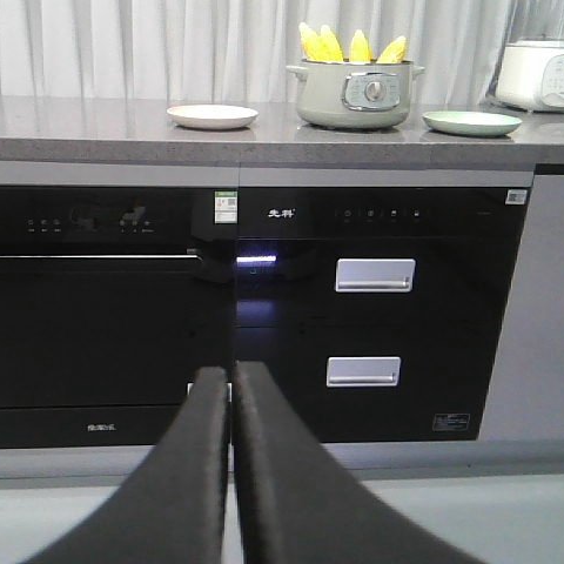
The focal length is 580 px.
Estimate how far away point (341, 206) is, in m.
1.157
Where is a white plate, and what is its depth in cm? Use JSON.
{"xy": [479, 126], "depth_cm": 115.3}
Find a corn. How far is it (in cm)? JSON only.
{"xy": [394, 53], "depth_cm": 126.3}
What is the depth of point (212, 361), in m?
1.273
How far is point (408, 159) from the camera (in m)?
1.121
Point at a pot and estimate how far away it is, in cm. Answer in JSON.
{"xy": [341, 94], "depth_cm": 116.8}
